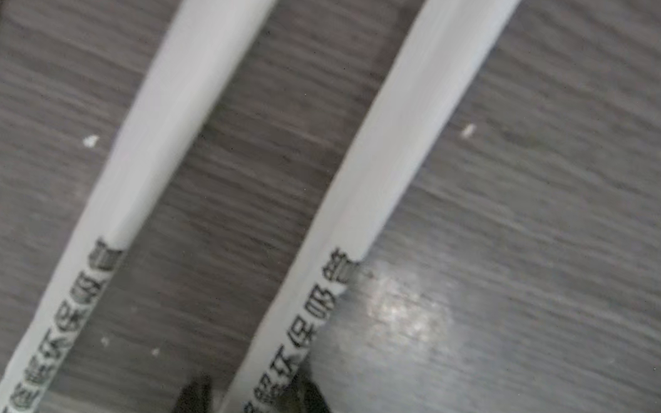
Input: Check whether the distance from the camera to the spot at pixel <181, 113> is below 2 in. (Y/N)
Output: N
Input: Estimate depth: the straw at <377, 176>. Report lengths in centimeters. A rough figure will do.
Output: Roughly 8 cm
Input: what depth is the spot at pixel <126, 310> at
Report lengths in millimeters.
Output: Roughly 82 mm
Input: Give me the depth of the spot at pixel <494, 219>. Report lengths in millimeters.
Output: Roughly 89 mm
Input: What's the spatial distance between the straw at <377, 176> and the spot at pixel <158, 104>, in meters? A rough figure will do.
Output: Roughly 0.04 m
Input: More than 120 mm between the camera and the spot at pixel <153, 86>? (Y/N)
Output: N
